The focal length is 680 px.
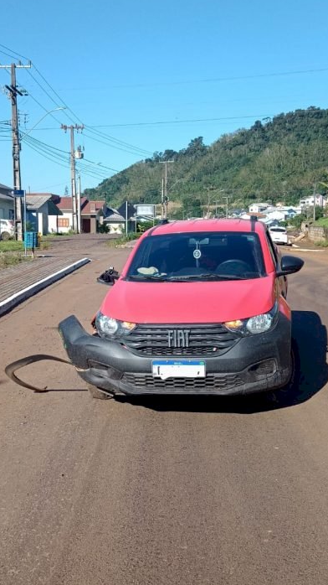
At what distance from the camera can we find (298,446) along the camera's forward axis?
5.16 metres

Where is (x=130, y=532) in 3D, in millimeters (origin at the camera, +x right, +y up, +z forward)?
(-192, -1356, 3832)

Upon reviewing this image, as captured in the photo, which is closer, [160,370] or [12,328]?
[160,370]

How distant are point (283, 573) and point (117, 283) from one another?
13.0ft

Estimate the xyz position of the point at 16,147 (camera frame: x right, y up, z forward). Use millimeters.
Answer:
(-8806, 8646, 41058)

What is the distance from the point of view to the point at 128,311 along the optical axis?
19.5 feet

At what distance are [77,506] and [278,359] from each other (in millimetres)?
2209

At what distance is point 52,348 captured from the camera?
8.99 m

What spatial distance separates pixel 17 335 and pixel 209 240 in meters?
3.98

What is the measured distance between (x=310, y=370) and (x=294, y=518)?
12.7ft

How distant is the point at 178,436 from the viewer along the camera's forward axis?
5.42 metres

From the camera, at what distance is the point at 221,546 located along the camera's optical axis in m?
3.64

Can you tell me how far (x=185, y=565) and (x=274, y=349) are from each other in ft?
8.07

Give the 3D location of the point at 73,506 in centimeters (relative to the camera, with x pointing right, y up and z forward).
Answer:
(-56, -131, 416)

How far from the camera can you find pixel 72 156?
68734 mm

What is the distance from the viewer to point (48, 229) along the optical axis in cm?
7883

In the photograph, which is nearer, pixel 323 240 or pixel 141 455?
pixel 141 455

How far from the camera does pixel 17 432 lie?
5615mm

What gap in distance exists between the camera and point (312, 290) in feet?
53.7

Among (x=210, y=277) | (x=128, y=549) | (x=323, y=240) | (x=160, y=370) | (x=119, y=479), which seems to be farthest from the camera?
(x=323, y=240)

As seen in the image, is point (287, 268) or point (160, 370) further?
point (287, 268)

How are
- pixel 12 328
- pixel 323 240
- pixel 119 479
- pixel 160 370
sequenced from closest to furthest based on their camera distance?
1. pixel 119 479
2. pixel 160 370
3. pixel 12 328
4. pixel 323 240

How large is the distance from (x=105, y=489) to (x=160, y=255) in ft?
11.2
